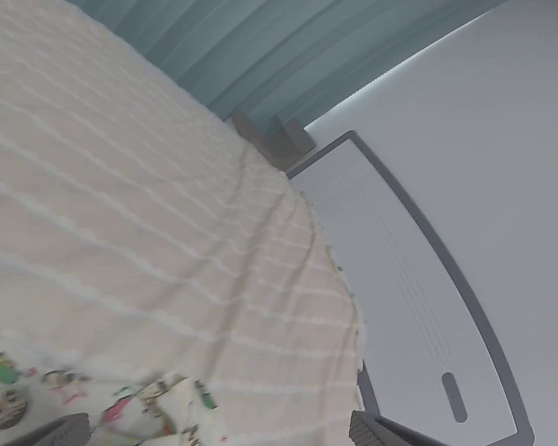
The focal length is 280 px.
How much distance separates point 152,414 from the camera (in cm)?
18.4

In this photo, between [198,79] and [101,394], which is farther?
[198,79]

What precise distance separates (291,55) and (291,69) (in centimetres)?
8.6

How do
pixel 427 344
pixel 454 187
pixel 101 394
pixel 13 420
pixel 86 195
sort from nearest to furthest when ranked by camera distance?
pixel 13 420
pixel 101 394
pixel 86 195
pixel 427 344
pixel 454 187

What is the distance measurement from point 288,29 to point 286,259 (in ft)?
4.046

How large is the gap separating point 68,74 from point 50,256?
1.534ft

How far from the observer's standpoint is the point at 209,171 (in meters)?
0.740

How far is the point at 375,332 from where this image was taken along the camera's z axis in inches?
36.21

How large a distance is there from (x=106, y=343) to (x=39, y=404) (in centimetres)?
11.4

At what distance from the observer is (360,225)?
46.15 inches

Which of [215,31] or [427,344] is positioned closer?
[427,344]

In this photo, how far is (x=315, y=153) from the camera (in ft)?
5.158

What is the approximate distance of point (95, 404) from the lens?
0.149m

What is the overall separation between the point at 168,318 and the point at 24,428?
22.2 centimetres

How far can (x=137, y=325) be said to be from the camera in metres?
0.272

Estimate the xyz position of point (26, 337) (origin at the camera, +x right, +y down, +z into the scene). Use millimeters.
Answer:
(-211, 89, 159)

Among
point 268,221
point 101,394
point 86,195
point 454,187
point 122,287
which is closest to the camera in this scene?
point 101,394

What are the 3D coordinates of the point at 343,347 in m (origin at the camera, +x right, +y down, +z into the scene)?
(0.171, 0.303, 0.655)

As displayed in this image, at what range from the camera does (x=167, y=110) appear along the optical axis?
0.770 m

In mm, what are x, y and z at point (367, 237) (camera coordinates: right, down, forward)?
(357, 52, 1126)

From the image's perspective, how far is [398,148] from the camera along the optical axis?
4.249 ft

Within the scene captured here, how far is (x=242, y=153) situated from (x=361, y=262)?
0.626 m

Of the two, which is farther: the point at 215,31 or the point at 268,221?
the point at 215,31
